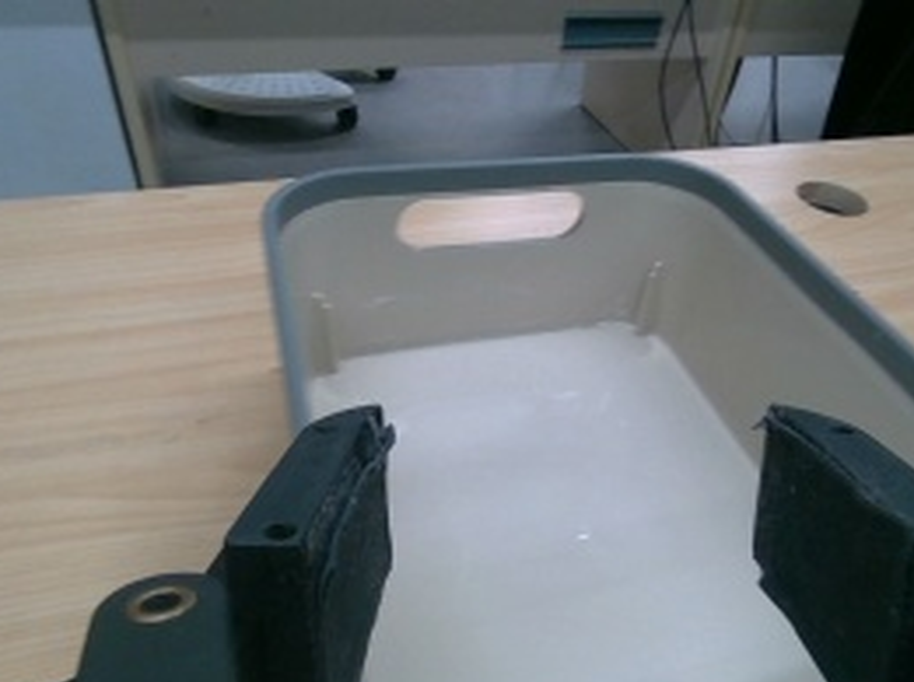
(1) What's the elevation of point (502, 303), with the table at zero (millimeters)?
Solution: 23 millimeters
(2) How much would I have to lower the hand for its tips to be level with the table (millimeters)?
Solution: 146 millimeters
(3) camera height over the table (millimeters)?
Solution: 229 millimeters
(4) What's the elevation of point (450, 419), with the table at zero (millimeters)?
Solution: 0 millimeters
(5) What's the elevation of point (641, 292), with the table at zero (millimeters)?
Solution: 27 millimeters
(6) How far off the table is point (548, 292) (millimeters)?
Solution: 27 millimeters
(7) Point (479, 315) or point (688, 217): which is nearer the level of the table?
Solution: Point (479, 315)
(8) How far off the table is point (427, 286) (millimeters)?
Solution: 36 millimeters
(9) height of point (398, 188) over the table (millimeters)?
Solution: 81 millimeters
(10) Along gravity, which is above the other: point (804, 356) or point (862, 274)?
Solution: Point (804, 356)
